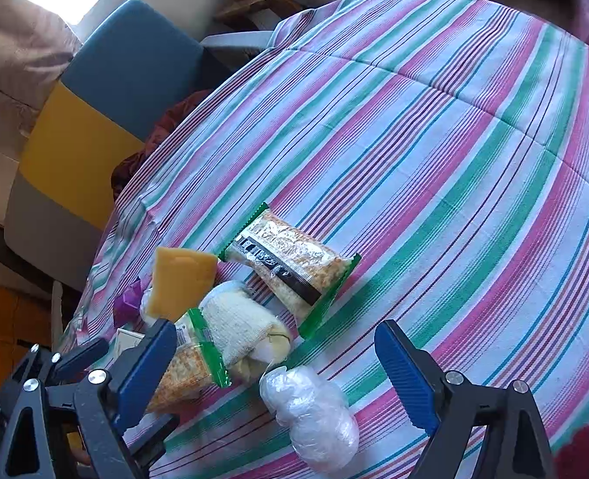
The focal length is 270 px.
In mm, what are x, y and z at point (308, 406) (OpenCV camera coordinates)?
(9, 90, 124)

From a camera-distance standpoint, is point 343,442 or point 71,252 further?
point 71,252

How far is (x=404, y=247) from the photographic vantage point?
0.166 metres

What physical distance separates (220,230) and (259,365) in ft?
0.507

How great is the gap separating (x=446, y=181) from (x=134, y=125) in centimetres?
88.5

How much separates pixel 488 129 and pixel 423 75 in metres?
0.091

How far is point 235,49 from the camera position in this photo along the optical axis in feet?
1.655

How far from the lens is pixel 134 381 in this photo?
0.210 feet

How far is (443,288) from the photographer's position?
14.3cm

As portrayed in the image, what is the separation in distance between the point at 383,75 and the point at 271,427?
13.30 inches

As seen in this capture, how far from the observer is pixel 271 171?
25.7cm

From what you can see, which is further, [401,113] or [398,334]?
[401,113]

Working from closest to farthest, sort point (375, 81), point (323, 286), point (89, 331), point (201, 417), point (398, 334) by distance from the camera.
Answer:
point (398, 334) → point (323, 286) → point (201, 417) → point (375, 81) → point (89, 331)

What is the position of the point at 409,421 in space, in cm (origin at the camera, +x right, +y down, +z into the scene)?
(7.1, 10.7, 12.0)

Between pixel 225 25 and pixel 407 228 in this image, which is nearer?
pixel 407 228

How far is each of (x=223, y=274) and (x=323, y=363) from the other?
128 mm

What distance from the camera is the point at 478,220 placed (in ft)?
0.472

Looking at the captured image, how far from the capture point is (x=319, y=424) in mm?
116

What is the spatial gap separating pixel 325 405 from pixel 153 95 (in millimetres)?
908

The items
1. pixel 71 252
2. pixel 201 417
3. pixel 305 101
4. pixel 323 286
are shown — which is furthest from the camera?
pixel 71 252

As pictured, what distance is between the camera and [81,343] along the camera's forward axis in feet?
1.238

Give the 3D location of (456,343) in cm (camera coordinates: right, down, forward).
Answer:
(9.6, 5.9, 12.6)

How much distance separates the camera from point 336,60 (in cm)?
27.5
